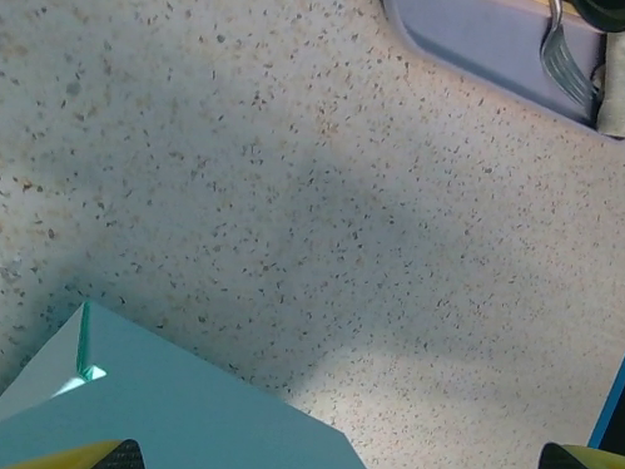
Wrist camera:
Query: how should u move the fingers to reach the fork at (565, 57) (side, height, depth)
Result: Right 15.5 centimeters, up 6.3 centimeters and forward 30.8 centimeters.
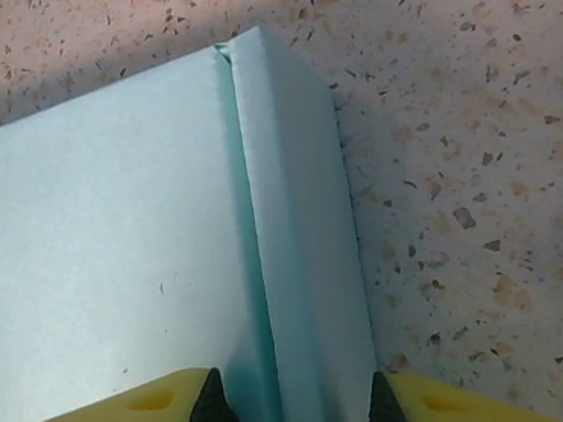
Query: how should u move the fingers to reach the box at (31, 284) (side, height, depth)
Result: Left 5.2 centimeters, up 0.3 centimeters and forward 2.6 centimeters.
